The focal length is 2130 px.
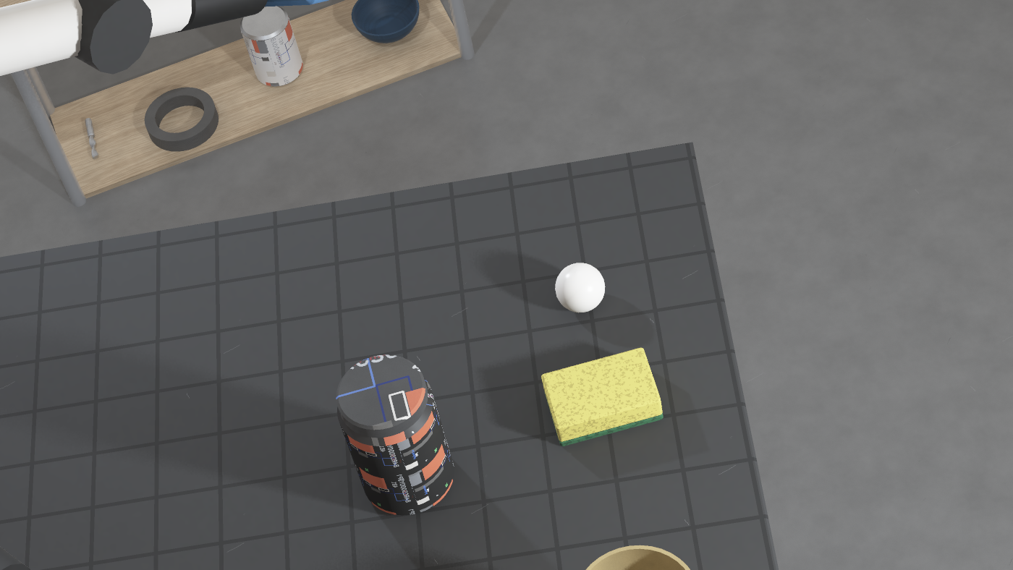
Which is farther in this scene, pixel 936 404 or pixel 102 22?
pixel 936 404

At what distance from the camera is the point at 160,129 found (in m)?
3.202

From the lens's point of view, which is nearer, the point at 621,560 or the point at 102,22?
the point at 102,22

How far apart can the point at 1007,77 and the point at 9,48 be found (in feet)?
6.776

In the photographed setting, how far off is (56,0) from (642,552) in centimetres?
57.7

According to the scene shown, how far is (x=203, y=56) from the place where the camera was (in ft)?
10.885

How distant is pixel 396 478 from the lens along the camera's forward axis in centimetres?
165.0

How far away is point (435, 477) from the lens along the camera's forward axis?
5.488 feet

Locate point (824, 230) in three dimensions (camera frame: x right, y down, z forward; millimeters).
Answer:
(440, -76, 2951)

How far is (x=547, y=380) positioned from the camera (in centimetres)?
172.5

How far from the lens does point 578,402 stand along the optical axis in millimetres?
1708

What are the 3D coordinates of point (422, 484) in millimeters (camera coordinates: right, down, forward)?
(-65, 156, 1666)

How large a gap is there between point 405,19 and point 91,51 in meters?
1.992

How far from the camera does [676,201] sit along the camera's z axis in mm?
1856

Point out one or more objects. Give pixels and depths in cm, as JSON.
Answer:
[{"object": "jar", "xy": [394, 435], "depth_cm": 161.3}, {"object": "ball", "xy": [579, 287], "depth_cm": 176.7}]

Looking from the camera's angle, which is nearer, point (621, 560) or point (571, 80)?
point (621, 560)

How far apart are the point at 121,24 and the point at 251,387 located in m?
0.527

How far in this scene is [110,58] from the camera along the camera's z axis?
134.2 centimetres
